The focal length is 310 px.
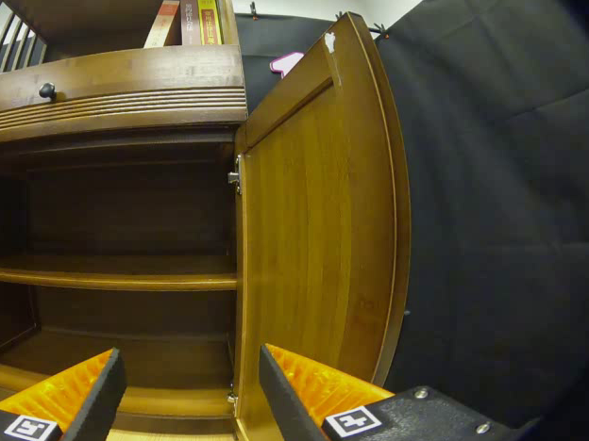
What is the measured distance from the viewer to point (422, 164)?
1.029 m

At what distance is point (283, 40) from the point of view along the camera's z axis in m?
1.032

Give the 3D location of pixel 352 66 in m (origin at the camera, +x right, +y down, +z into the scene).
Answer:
(0.040, -0.093, 0.148)

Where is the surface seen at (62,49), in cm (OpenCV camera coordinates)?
(-72.3, -69.4, 65.0)

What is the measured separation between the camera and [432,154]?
3.233 feet

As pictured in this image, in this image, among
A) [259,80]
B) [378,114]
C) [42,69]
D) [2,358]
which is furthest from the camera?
[259,80]

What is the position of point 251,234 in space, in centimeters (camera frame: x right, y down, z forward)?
(-5.5, 2.0, 38.9)

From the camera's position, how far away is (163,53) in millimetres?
374

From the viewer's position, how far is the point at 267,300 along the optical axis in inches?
13.02

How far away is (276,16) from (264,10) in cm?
37.2

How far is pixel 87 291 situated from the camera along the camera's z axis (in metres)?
0.687

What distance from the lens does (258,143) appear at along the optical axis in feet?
1.124

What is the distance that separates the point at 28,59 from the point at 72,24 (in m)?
0.202

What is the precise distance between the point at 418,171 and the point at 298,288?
0.960 m

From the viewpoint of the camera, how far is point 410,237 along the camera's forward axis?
0.462 ft

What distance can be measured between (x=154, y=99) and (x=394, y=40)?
1221mm

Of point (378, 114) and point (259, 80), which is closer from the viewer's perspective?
point (378, 114)

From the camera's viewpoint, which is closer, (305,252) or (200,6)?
(305,252)

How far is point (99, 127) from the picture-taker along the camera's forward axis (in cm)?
33.8

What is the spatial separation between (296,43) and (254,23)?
0.692 feet

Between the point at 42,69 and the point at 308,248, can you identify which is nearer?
the point at 308,248

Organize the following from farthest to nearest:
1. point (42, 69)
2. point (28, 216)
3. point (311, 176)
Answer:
point (28, 216), point (42, 69), point (311, 176)

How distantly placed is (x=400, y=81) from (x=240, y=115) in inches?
39.30
